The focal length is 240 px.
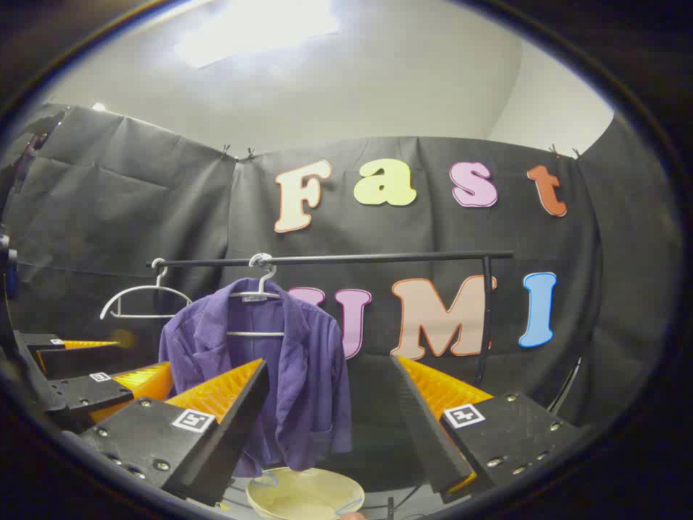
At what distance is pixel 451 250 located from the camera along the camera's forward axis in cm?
73.3

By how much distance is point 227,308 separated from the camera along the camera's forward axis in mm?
389

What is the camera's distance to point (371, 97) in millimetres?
1058

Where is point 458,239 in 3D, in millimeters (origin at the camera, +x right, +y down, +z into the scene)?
(391, -83, 738)

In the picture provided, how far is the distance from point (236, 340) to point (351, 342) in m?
0.42

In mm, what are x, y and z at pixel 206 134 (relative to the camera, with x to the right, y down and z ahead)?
(-826, -882, 1011)

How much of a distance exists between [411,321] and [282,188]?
0.81 m

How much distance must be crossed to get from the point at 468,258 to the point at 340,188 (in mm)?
632

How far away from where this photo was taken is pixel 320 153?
97.7 centimetres

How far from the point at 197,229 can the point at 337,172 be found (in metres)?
0.65

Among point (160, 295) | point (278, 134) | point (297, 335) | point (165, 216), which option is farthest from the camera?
point (278, 134)

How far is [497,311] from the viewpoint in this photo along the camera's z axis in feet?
2.17

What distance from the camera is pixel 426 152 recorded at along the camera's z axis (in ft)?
2.80

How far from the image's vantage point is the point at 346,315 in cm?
75.9

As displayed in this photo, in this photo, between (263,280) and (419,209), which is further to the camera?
(419,209)

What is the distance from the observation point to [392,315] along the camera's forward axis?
2.371 feet

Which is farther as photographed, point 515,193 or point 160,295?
point 515,193

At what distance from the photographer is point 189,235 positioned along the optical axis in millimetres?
748

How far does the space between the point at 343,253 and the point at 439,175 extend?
0.53m

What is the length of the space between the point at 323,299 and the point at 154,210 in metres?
0.74

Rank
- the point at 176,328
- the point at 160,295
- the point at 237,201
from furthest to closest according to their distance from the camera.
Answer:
the point at 237,201 > the point at 160,295 > the point at 176,328

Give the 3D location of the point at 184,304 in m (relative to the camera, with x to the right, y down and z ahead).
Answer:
(-0.564, 0.175, 0.649)
